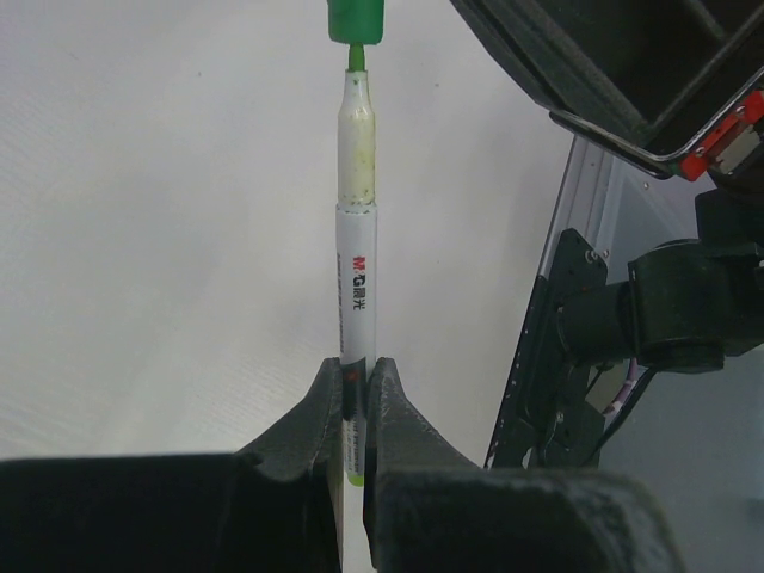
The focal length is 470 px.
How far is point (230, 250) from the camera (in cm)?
25.2
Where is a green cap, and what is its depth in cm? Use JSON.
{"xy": [356, 20], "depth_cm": 8.8}
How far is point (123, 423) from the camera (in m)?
0.206
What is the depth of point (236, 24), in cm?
28.3
